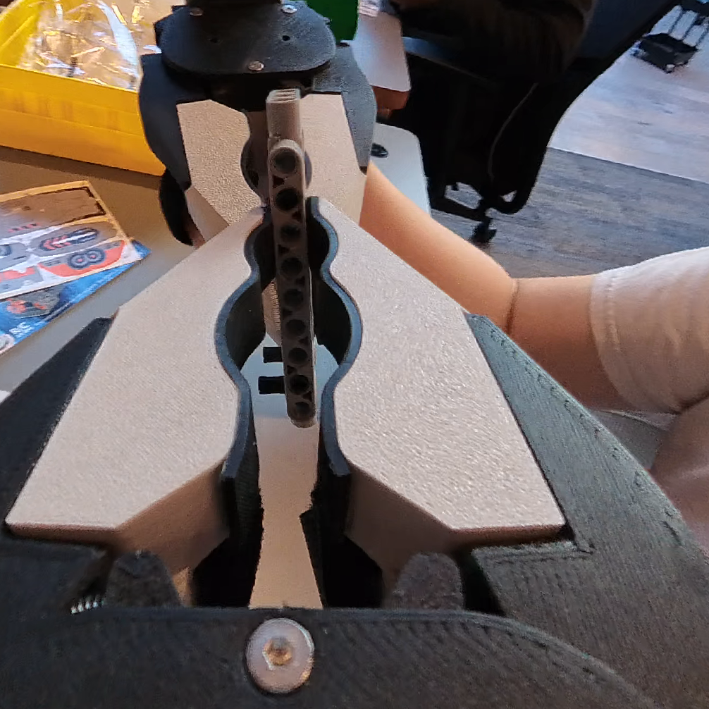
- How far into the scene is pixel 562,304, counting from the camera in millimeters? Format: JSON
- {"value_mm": 422}
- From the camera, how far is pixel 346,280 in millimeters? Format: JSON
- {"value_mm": 103}
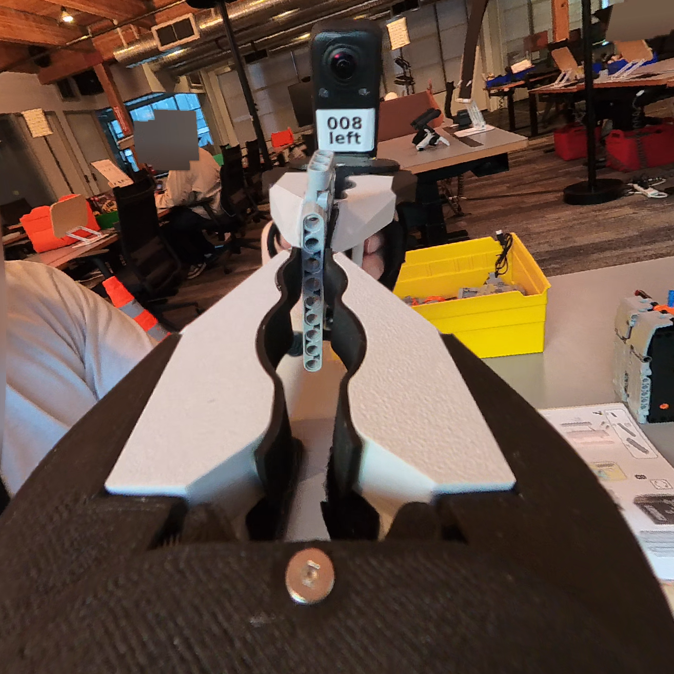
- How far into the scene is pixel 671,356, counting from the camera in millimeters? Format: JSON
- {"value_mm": 398}
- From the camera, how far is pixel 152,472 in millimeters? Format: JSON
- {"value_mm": 68}
